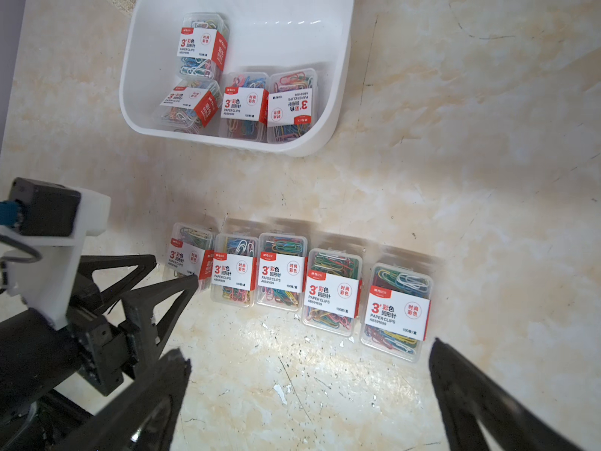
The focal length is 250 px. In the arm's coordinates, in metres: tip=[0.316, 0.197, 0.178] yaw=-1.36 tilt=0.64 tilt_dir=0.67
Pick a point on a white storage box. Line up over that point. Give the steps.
White storage box: pixel (285, 35)
Where the gripper would land: (360, 296)
Gap right in the image ~ -0.084 m
Gap up in the image ~ 0.268 m
Image right, in the arm's axes = (cos(yaw), sin(yaw)) = (cos(-1.36), sin(-1.36)) = (0.209, -0.978)
Image up, in the arm's axes = (-sin(yaw), cos(yaw)) = (0.978, 0.209)
Move = gap right * image right + gap up * image up = -0.084 * (0.209, -0.978) + 0.268 * (0.978, 0.209) = (0.245, 0.138) m
Target = tip + move = (0.316, 0.197) + (0.245, 0.138) = (0.561, 0.335) m
Distance to move = sqrt(0.245**2 + 0.138**2) = 0.281 m
Already lined up (within 0.02 m)? 0.281 >= 0.02, so no
